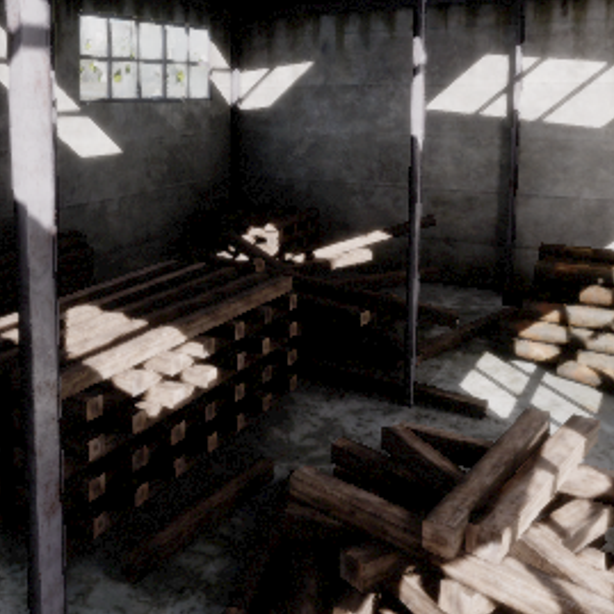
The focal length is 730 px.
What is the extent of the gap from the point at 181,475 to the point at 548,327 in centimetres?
761

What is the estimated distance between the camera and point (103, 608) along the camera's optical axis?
7574 millimetres

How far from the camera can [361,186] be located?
20.4m

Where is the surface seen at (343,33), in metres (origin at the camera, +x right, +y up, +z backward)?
(0.99, 7.52, -19.40)

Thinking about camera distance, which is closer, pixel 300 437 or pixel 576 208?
pixel 300 437

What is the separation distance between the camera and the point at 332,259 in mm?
16492

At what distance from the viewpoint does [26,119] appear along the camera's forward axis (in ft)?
13.9

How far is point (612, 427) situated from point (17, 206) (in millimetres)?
10350

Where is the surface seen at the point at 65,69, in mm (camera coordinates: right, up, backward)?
(-5285, 5185, -14807)

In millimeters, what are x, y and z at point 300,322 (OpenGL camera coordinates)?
(-194, -207, -13536)

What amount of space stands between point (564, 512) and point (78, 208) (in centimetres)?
1215

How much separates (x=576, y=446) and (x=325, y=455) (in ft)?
13.8

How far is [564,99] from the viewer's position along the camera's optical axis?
58.1ft

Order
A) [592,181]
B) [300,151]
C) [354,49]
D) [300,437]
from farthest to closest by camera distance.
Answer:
[300,151], [354,49], [592,181], [300,437]

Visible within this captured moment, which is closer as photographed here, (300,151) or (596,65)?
(596,65)

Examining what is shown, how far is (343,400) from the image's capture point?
12670 mm

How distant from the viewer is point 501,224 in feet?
62.7

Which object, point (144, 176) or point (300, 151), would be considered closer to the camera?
point (144, 176)

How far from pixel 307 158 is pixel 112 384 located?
533 inches

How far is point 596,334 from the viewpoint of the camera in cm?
1411

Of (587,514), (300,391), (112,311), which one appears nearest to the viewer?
(587,514)

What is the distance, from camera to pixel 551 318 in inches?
567

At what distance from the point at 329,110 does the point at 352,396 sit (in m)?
10.1
